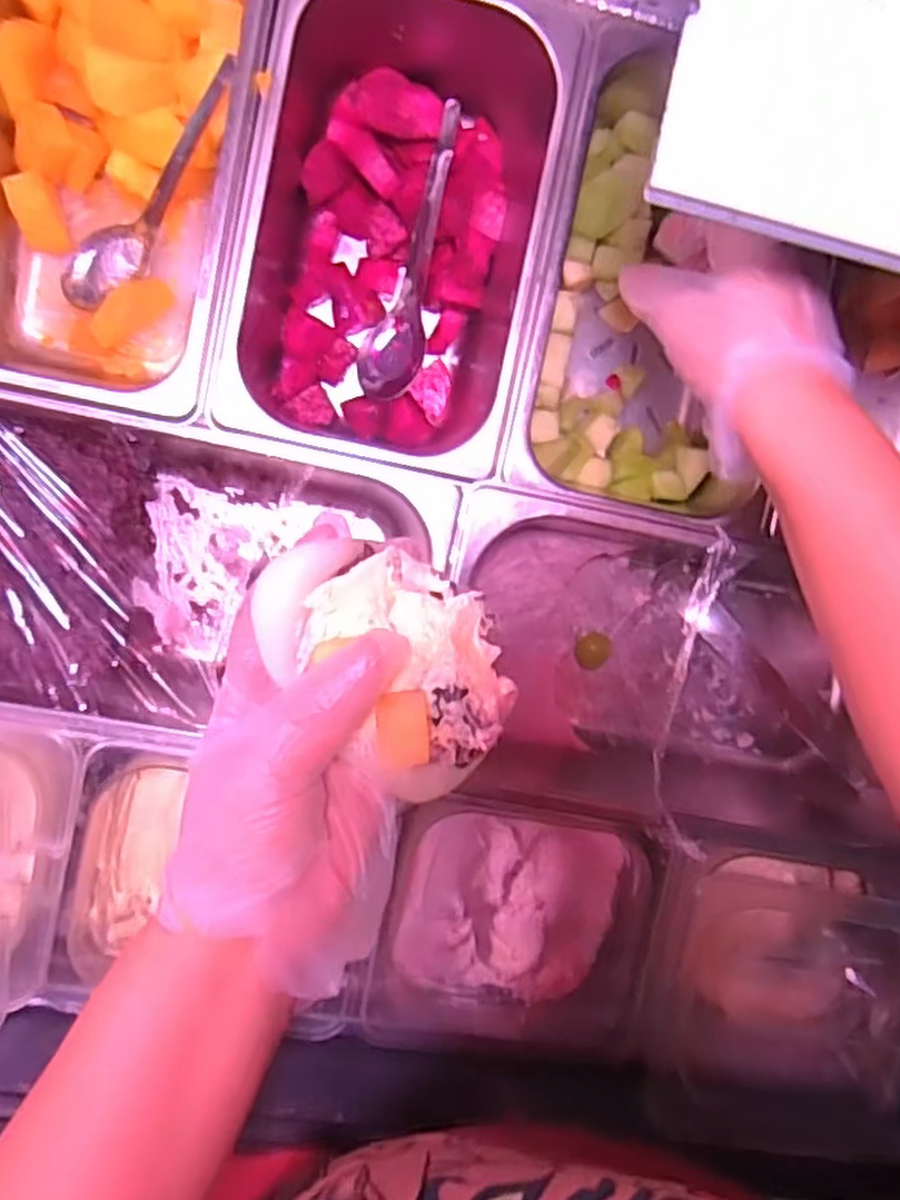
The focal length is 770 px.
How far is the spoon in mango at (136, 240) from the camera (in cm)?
43.0
